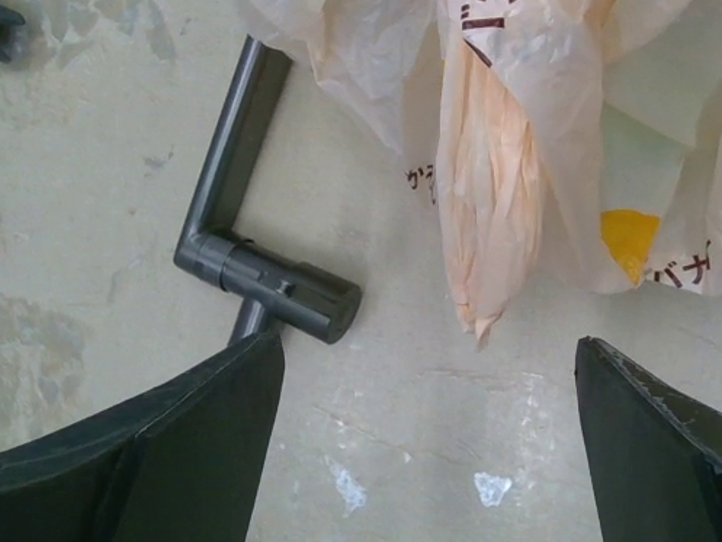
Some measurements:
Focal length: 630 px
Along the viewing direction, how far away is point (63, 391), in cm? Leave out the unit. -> 36.6
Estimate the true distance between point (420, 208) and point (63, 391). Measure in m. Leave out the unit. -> 0.222
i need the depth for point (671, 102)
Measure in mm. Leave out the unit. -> 177
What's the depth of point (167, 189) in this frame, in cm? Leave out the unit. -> 33.7
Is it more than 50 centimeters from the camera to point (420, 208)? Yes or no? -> No.
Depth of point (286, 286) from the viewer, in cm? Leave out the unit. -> 28.6
